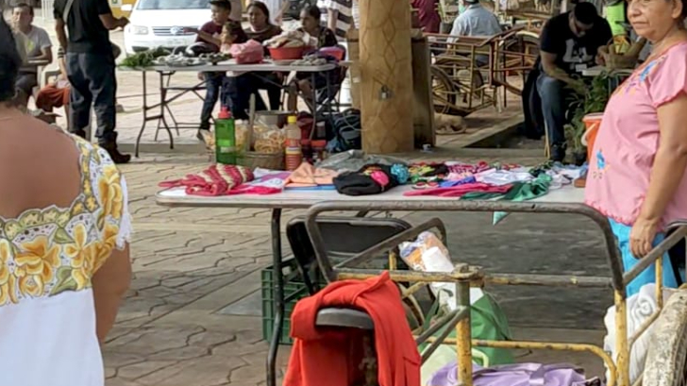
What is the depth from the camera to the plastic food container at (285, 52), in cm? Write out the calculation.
Opposite edges: (266, 51), (308, 51)
True span parallel to the image plane ≈ 36.1 cm
Apparent span = 308 - 266 = 42 px
Focal length ≈ 1370 px
Depth = focal length · true span / apparent span = 1370 · 36.1 / 42 = 1177.5 cm
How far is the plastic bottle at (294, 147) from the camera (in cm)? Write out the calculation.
Opposite edges: (291, 115), (293, 171)
True span parallel to the image plane ≈ 27.7 cm
Apparent span = √((293 - 291)² + (171 - 115)²) = 56 px
Depth = focal length · true span / apparent span = 1370 · 27.7 / 56 = 677.7 cm
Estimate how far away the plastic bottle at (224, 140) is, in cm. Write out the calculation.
Opposite edges: (224, 107), (226, 165)
True span parallel to the image plane ≈ 29.3 cm
Apparent span = √((226 - 224)² + (165 - 107)²) = 58 px
Depth = focal length · true span / apparent span = 1370 · 29.3 / 58 = 692.1 cm
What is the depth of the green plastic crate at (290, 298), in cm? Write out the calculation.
Opposite edges: (286, 259), (286, 345)
True span parallel to the image plane ≈ 38.2 cm
Apparent span = 345 - 259 = 86 px
Depth = focal length · true span / apparent span = 1370 · 38.2 / 86 = 608.5 cm
